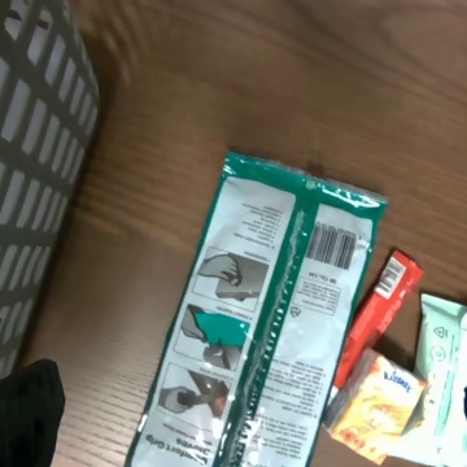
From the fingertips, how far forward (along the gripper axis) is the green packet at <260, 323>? Approximately 194 millimetres.
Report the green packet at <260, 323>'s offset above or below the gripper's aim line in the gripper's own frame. Down: 135 millimetres.
